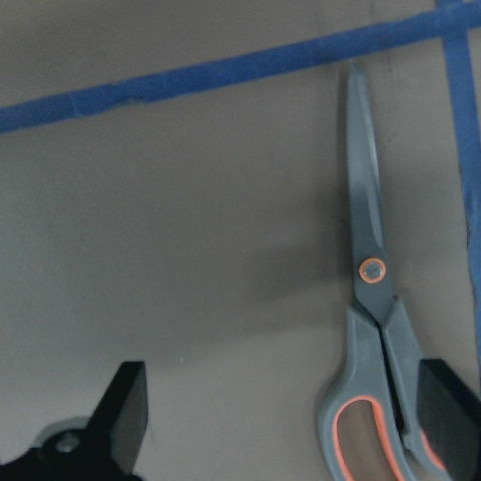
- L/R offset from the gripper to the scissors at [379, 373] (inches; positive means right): +1.7
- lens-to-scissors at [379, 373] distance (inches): 7.6
